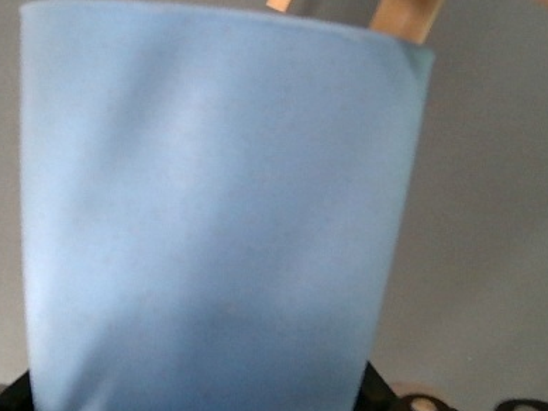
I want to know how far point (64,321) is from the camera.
about 9.6 cm
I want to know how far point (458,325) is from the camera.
about 66.6 cm
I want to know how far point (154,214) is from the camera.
about 8.2 cm
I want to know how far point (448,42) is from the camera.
about 42.7 cm
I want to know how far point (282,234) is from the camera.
about 8.6 cm
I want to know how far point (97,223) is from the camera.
about 8.5 cm
